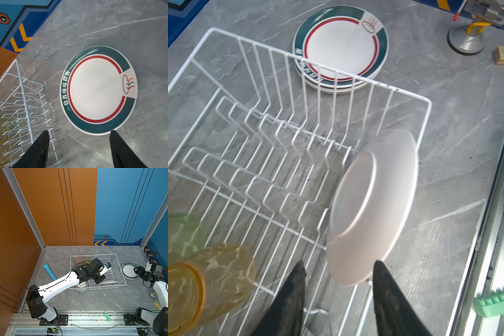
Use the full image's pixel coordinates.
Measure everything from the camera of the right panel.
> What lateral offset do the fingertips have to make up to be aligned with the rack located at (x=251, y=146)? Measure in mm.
left 158mm
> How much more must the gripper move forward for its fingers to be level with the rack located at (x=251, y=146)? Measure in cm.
around 26.7cm
